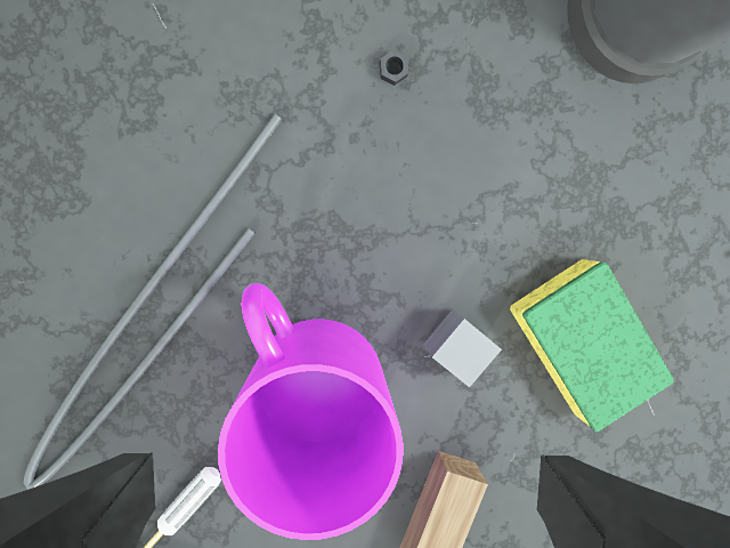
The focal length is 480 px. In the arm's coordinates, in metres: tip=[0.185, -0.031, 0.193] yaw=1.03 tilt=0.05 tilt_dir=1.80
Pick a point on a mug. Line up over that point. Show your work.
Mug: pixel (309, 427)
Where the gripper would land: (339, 307)
Offset right in the picture ≈ -0.017 m
Offset up in the picture ≈ -0.078 m
Picture right, in the arm's axes = (cos(yaw), sin(yaw)) = (cos(1.03), sin(1.03)) = (0.515, 0.857)
Picture up, in the arm's axes = (-sin(yaw), cos(yaw)) = (-0.857, 0.515)
Move = offset right * picture right + offset up * picture up = -0.017 * (0.515, 0.857) + (-0.078) * (-0.857, 0.515) = (0.058, -0.055) m
Target = tip + move = (0.185, -0.031) + (0.058, -0.055) = (0.243, -0.086) m
Distance to move = sqrt(0.058^2 + (-0.055)^2) = 0.080 m
Lined up before the move (within 0.02 m)? 0.080 >= 0.02, so no
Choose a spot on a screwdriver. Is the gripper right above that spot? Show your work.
Screwdriver: pixel (186, 504)
Where the gripper would land: (339, 307)
Offset right in the picture ≈ -0.093 m
Offset up in the picture ≈ -0.122 m
Picture right, in the arm's axes = (cos(yaw), sin(yaw)) = (cos(1.03), sin(1.03)) = (0.515, 0.857)
Picture up, in the arm's axes = (-sin(yaw), cos(yaw)) = (-0.857, 0.515)
Move = offset right * picture right + offset up * picture up = -0.093 * (0.515, 0.857) + (-0.122) * (-0.857, 0.515) = (0.057, -0.143) m
Target = tip + move = (0.185, -0.031) + (0.057, -0.143) = (0.242, -0.174) m
Distance to move = sqrt(0.057^2 + (-0.143)^2) = 0.154 m
Lined up (within 0.02 m)? 0.154 >= 0.02, so no
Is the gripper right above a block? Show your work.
Block: pixel (461, 348)
Where the gripper would land: (339, 307)
Offset right in the picture ≈ 0.072 m
Offset up in the picture ≈ -0.019 m
Picture right, in the arm's axes = (cos(yaw), sin(yaw)) = (cos(1.03), sin(1.03)) = (0.515, 0.857)
Picture up, in the arm's axes = (-sin(yaw), cos(yaw)) = (-0.857, 0.515)
Move = offset right * picture right + offset up * picture up = 0.072 * (0.515, 0.857) + (-0.019) * (-0.857, 0.515) = (0.053, 0.052) m
Target = tip + move = (0.185, -0.031) + (0.053, 0.052) = (0.238, 0.021) m
Distance to move = sqrt(0.053^2 + 0.052^2) = 0.074 m
Lined up (within 0.02 m)? 0.074 >= 0.02, so no
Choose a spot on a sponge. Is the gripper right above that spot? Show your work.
Sponge: pixel (592, 343)
Where the gripper would land: (339, 307)
Offset right in the picture ≈ 0.153 m
Offset up in the picture ≈ -0.016 m
Picture right, in the arm's axes = (cos(yaw), sin(yaw)) = (cos(1.03), sin(1.03)) = (0.515, 0.857)
Picture up, in the arm's axes = (-sin(yaw), cos(yaw)) = (-0.857, 0.515)
Move = offset right * picture right + offset up * picture up = 0.153 * (0.515, 0.857) + (-0.016) * (-0.857, 0.515) = (0.093, 0.123) m
Target = tip + move = (0.185, -0.031) + (0.093, 0.123) = (0.278, 0.092) m
Distance to move = sqrt(0.093^2 + 0.123^2) = 0.154 m
Lined up (within 0.02 m)? 0.154 >= 0.02, so no
